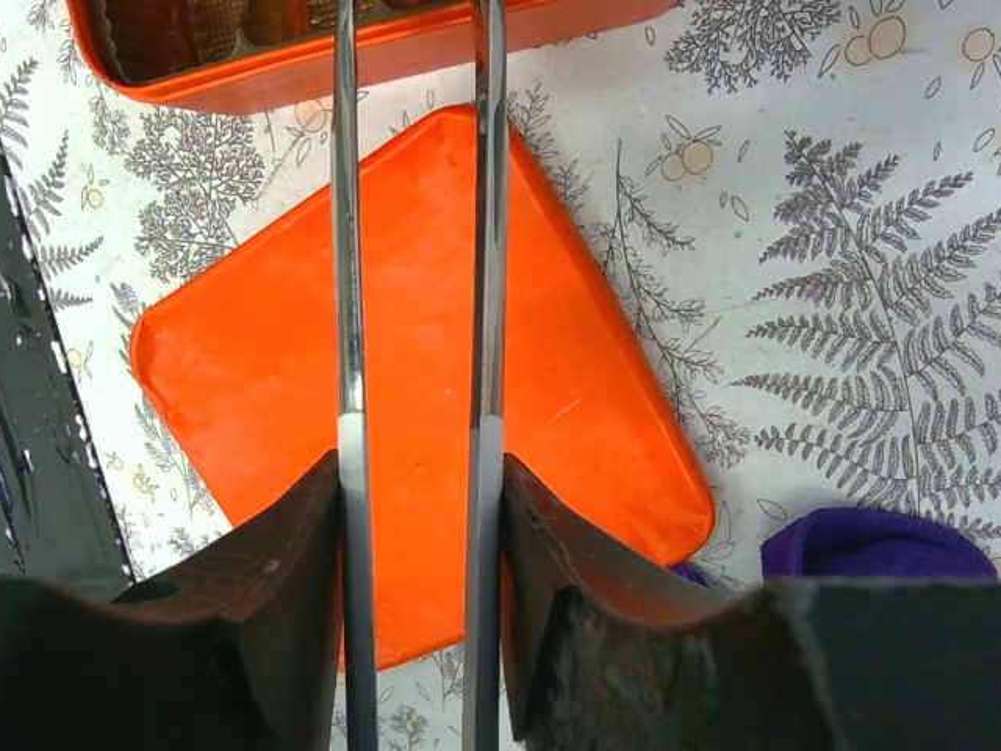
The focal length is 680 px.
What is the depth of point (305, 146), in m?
0.250
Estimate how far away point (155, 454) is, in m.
0.307
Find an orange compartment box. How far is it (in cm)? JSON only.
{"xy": [236, 337], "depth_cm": 27.2}
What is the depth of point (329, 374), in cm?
26.9
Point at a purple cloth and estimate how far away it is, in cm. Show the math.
Location: (845, 540)
Opposite edges: (763, 544), (971, 543)
Span in pixels = √((971 - 763)² + (544 - 543)²) = 208 px
Actual span ≈ 6.9 cm
Distance from the camera = focal length × actual span / span in pixels = 680 × 6.9 / 208 = 22.6 cm
